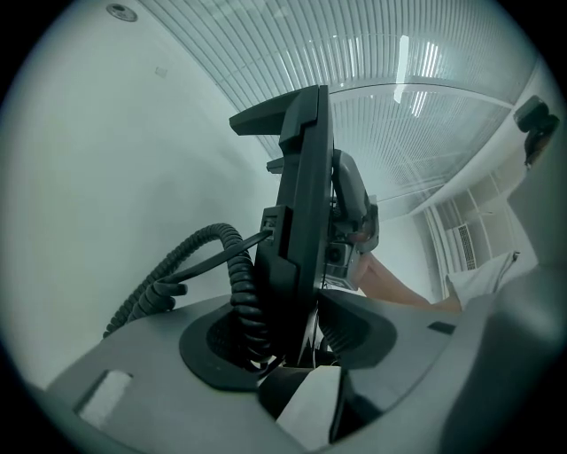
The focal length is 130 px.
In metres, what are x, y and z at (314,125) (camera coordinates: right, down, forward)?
(0.019, -0.063, 0.071)

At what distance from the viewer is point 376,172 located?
734 mm

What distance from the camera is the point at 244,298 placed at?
8.0 cm

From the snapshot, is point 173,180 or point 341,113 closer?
point 173,180

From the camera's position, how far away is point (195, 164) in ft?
0.525

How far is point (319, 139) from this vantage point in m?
0.070

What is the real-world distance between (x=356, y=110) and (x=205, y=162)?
0.535 metres

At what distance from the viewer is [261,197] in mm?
361

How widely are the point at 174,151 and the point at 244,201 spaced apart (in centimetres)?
16.1

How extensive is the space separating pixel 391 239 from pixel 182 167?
264.9 centimetres

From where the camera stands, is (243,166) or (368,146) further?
(368,146)

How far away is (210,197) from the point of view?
7.20 inches

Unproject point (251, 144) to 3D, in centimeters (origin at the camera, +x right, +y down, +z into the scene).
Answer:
(-10.0, -24.6, 36.1)

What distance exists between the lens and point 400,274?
5.893ft

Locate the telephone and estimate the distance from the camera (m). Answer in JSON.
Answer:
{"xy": [301, 204], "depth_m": 0.072}

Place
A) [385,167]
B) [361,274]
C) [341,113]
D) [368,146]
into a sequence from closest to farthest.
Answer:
[361,274], [341,113], [368,146], [385,167]

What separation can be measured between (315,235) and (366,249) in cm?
14.7

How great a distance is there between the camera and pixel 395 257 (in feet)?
6.111
